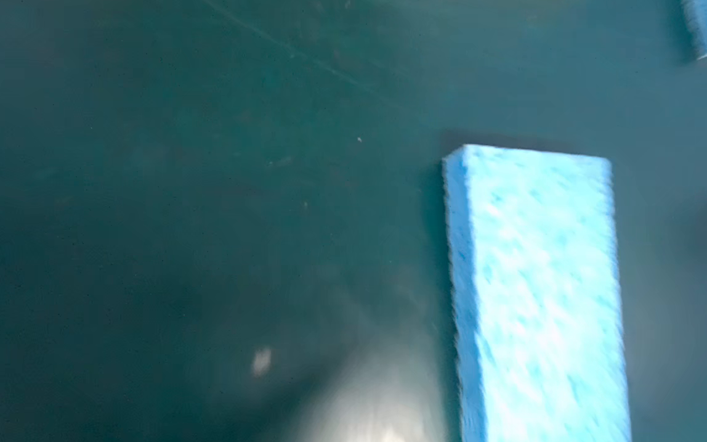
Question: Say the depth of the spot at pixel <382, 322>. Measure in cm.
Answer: 14.8 cm

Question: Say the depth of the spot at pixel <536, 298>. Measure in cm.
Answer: 15.5 cm

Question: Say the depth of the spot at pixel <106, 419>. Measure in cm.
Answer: 11.5 cm

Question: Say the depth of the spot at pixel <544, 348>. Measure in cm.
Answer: 15.3 cm

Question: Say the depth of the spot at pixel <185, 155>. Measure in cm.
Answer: 13.2 cm

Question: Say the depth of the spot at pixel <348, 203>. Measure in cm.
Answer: 15.0 cm

